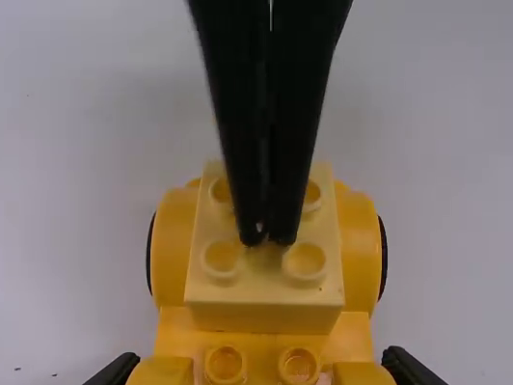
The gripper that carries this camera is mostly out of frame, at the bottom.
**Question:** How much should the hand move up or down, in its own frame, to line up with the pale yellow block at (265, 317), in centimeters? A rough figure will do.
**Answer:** up by 2 cm

